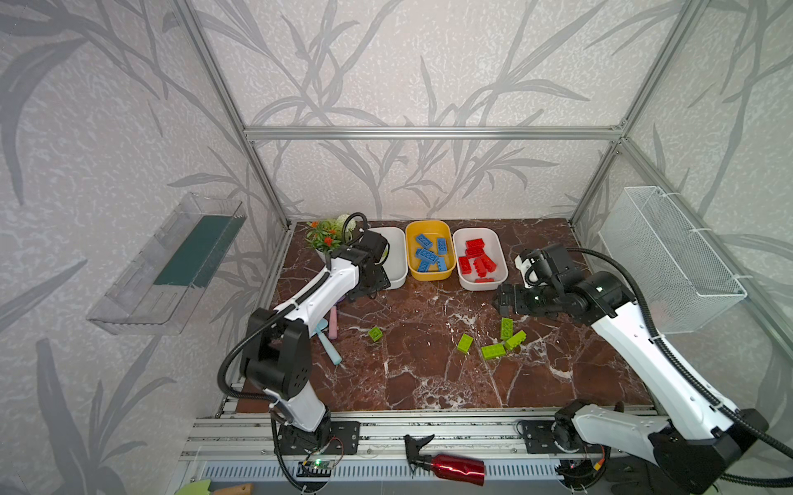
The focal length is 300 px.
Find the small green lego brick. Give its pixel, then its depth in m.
(466, 342), 0.899 m
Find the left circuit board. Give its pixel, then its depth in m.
(321, 466), 0.713 m
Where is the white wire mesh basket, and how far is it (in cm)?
(699, 293), 59.8 cm
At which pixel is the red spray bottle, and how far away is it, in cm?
(440, 465), 68.1 cm
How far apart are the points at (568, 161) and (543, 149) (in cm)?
11.4
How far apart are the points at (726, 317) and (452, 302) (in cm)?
65.3
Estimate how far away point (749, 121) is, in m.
0.62
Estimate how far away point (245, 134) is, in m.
0.94
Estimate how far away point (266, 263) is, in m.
1.15
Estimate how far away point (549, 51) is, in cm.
80.9
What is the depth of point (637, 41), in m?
0.79
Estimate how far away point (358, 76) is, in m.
0.86
